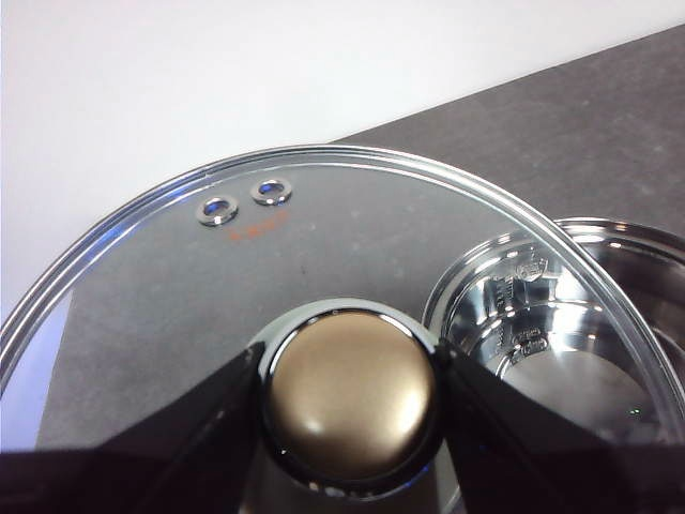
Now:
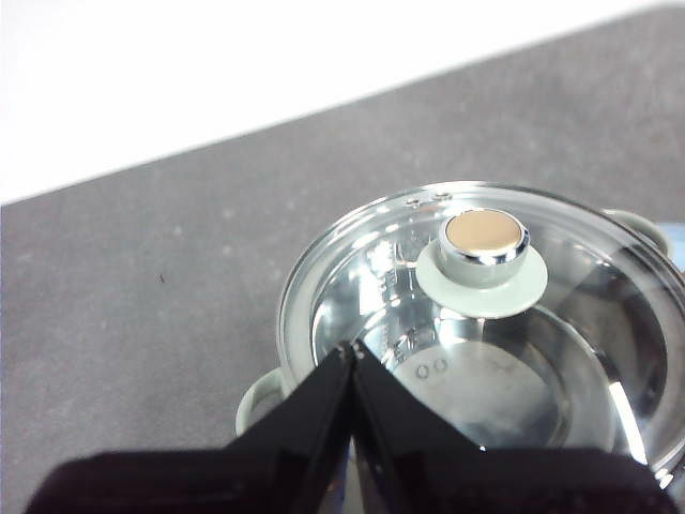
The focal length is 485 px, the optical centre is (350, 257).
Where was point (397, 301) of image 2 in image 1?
[512, 312]
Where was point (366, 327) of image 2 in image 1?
[485, 334]
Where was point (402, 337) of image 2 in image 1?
[517, 346]
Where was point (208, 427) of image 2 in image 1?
hidden
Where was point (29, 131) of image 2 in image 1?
[193, 137]
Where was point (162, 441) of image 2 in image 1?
hidden
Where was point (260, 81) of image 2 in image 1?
[385, 86]
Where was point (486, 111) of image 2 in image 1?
[610, 110]
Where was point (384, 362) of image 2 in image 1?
[499, 363]
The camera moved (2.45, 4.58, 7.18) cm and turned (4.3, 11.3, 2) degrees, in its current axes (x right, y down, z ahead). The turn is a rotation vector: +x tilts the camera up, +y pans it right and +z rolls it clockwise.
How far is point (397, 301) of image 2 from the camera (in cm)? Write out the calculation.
Match in image 1: (512, 312)
Lens distortion: small
Without the rotation = (512, 312) rotated by (-4.3, -11.3, -2) degrees = (414, 342)
Parallax in y = 342 - 301 = 41 px
Pixels from centre = 342 - 257 = 85 px
Depth = (focal length * move down - pixels from centre * move ahead) / parallax = (485 * 4.58 - 85 * 7.18) / 41 = (2221.3 - 610.3) / 41 = 1611 / 41 = 39.3 cm
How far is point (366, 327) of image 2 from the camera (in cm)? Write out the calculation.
Match in image 1: (485, 334)
Lens distortion: small
Without the rotation = (485, 334) rotated by (-4.3, -11.3, -2) degrees = (390, 366)
Parallax in y = 366 - 327 = 39 px
Pixels from centre = 366 - 257 = 109 px
Depth = (focal length * move down - pixels from centre * move ahead) / parallax = (485 * 4.58 - 109 * 7.18) / 39 = (2221.3 - 782.62) / 39 = 1438.68 / 39 = 36.9 cm
